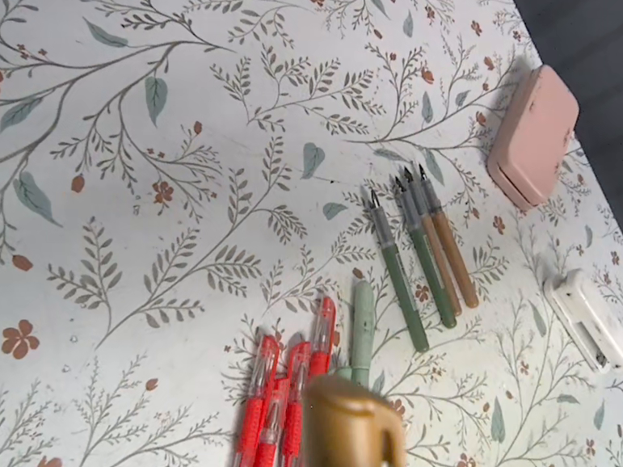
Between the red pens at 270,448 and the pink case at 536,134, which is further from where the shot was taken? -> pink case
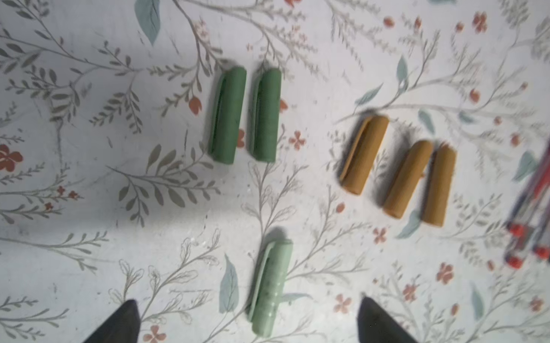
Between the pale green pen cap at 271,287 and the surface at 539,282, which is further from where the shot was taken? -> surface at 539,282
